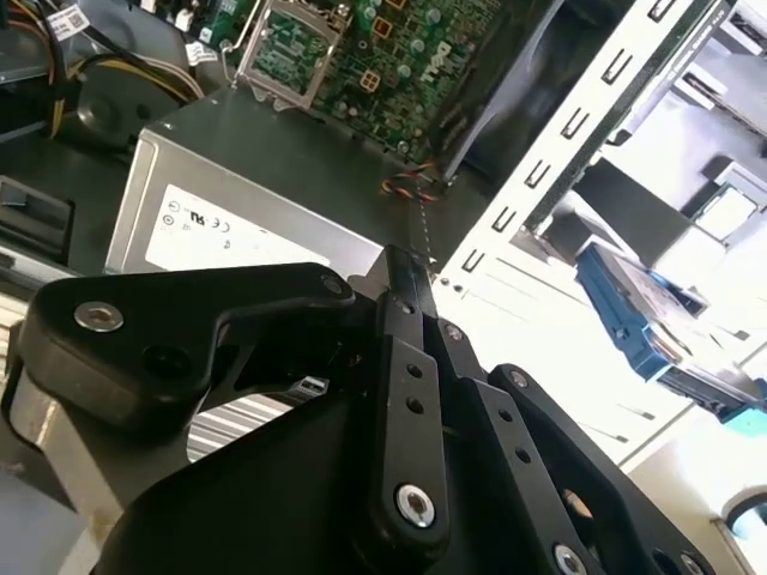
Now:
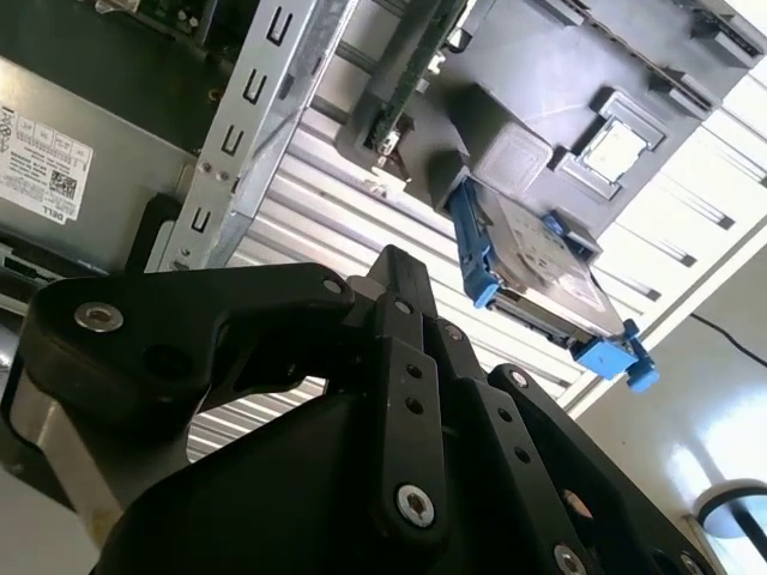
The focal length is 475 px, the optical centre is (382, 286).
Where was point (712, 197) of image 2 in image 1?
out of view
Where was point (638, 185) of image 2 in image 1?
[741, 240]
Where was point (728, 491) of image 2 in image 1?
[757, 495]
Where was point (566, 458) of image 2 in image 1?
on the gripper
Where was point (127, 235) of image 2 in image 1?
hidden
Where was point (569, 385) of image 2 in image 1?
[655, 417]
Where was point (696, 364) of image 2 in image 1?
hidden
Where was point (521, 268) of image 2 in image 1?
[669, 338]
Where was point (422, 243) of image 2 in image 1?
[531, 294]
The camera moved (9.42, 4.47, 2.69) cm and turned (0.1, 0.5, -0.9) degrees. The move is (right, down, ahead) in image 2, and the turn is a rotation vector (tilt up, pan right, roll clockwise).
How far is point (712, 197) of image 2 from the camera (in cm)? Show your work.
Match in image 1: out of view, so can't triangulate
Depth by eye ≈ 36.8 cm
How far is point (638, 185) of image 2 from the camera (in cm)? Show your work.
Match in image 1: (741, 240)
Lens distortion: small
With the camera's turn undone = (741, 240) rotated by (-0.1, -0.5, 0.9) degrees = (735, 247)
Parallax in x = 735 − 638 = 97 px
Pixels from centre = 735 − 382 = 353 px
Depth = (focal length × move right − pixels from centre × move ahead) / parallax = (475 × 9.42 − 353 × 2.69) / 97 = (4474.5 − 949.57) / 97 = 3524.93 / 97 = 36.3 cm
